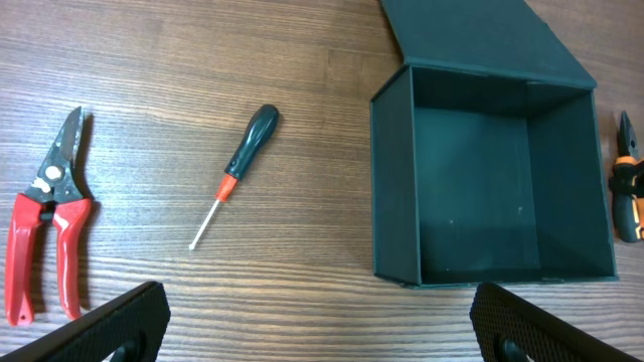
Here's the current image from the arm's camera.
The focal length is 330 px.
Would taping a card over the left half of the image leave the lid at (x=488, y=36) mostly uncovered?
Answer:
yes
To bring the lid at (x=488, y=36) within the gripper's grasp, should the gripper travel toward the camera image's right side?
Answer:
yes
